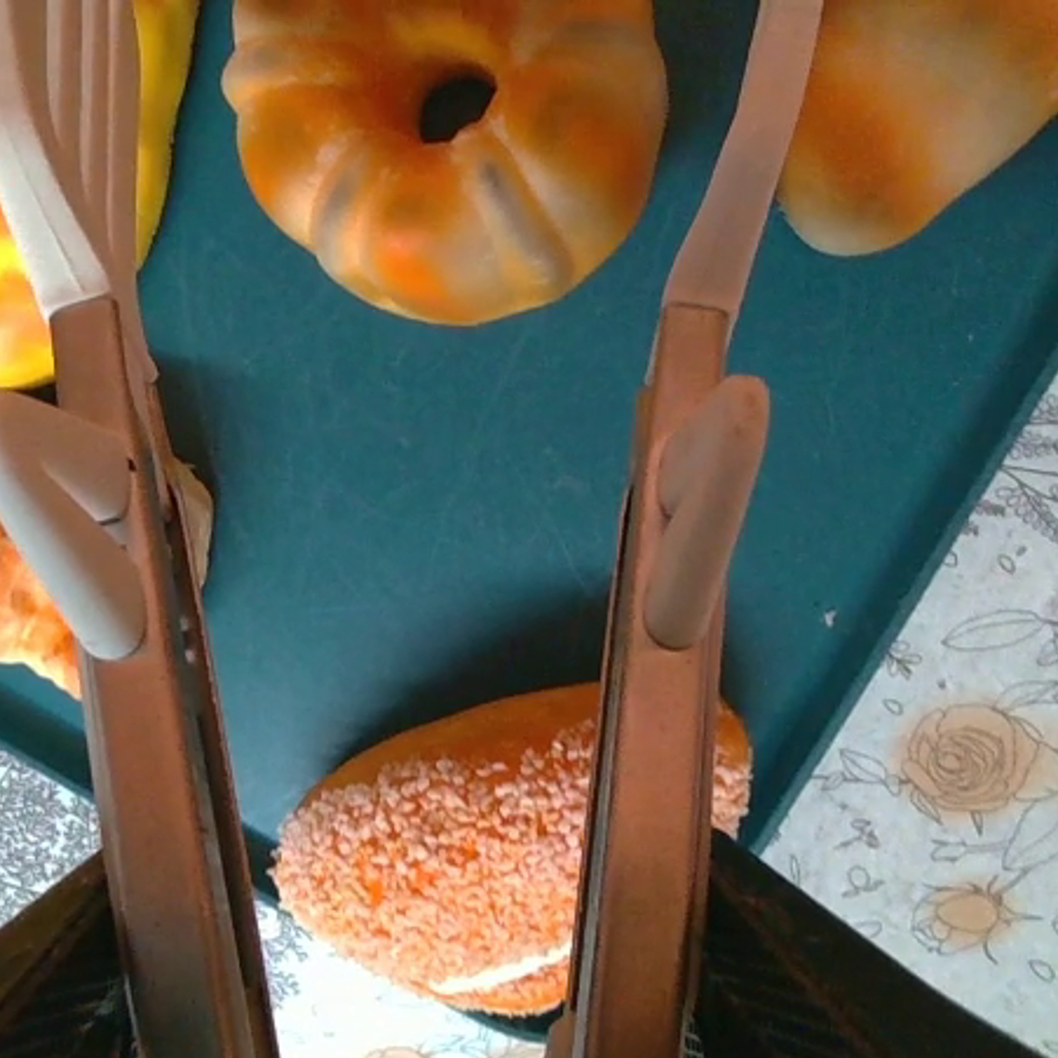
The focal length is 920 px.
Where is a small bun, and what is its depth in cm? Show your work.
Location: (430, 857)
Endpoints: (412, 987), (445, 719)
Size in pixels = √((445 − 412)² + (987 − 719)²) = 270 px
Actual size ≈ 5.8 cm
Distance from the camera = focal length × actual size / size in pixels = 920 × 5.8 / 270 = 19.8 cm
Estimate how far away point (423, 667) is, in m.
0.231
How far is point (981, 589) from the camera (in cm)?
20.5
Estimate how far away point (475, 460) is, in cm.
22.0
